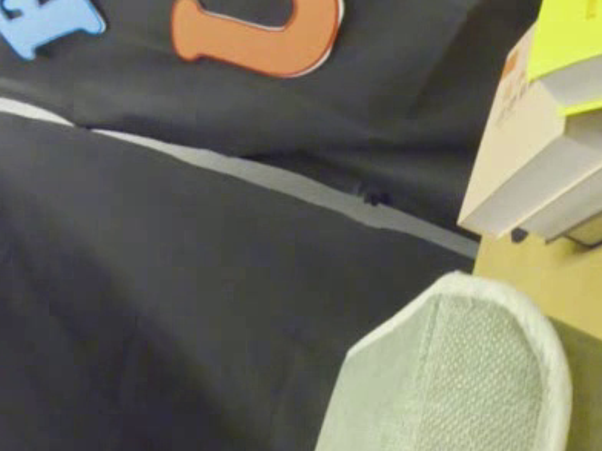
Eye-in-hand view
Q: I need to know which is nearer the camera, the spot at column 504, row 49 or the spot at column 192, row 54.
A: the spot at column 504, row 49
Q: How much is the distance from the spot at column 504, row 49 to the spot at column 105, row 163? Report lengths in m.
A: 0.925m
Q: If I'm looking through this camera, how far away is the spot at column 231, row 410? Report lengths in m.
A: 0.967m
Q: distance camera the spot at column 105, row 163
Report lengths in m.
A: 1.165m
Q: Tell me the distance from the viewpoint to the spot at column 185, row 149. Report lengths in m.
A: 1.159m
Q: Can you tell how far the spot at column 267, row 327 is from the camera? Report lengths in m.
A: 0.984m
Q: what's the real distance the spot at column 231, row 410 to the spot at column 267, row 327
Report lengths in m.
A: 0.213m
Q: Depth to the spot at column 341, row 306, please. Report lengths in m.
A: 0.960m
